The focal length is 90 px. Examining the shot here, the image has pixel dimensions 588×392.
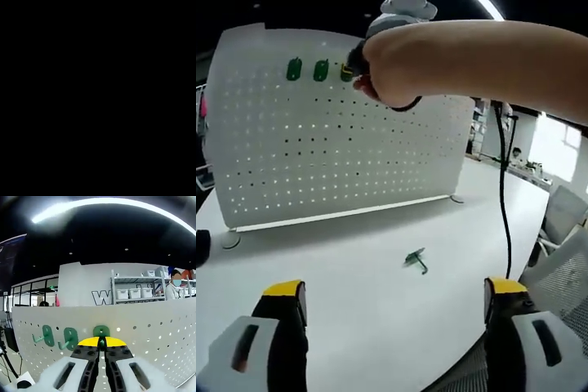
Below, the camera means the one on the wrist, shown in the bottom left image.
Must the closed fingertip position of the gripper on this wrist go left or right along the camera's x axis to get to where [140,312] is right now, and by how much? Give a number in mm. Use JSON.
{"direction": "right", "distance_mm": 51}

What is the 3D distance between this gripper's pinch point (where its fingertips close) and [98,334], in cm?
1.6

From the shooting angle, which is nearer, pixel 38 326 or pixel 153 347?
pixel 153 347

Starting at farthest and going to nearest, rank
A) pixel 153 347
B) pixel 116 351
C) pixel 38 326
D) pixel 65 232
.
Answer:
pixel 65 232 → pixel 38 326 → pixel 153 347 → pixel 116 351

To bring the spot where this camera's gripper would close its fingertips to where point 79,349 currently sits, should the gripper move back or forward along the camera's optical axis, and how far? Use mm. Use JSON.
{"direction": "back", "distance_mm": 57}

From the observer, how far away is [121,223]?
4.605 feet

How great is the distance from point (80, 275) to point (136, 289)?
179.0 centimetres

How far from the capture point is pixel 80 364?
0.153ft

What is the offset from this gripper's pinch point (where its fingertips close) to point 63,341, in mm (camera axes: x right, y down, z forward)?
(-76, 24, 0)

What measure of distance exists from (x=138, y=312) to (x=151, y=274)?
8.325ft

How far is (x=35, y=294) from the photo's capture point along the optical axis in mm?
3495

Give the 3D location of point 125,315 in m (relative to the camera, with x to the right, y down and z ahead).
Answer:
(0.040, 0.031, 0.122)

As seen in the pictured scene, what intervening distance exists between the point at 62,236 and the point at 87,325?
2.361 metres

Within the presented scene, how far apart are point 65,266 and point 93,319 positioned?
3119 millimetres

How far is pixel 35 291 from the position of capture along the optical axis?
3483mm

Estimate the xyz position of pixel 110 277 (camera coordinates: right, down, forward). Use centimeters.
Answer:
(39.9, -54.6, 272.8)

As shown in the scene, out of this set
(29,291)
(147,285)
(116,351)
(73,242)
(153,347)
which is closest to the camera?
(116,351)

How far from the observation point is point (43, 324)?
135 mm

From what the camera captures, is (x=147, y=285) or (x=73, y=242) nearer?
(x=73, y=242)

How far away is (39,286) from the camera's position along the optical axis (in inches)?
137.61

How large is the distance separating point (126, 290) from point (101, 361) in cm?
202.2

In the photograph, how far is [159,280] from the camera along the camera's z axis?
218.6 cm

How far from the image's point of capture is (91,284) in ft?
8.960

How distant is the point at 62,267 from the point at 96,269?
1.262 metres

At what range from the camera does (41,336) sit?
13.1cm

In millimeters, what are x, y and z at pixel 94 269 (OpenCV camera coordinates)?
(-131, -824, 2802)

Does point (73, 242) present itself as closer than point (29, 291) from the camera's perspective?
Yes
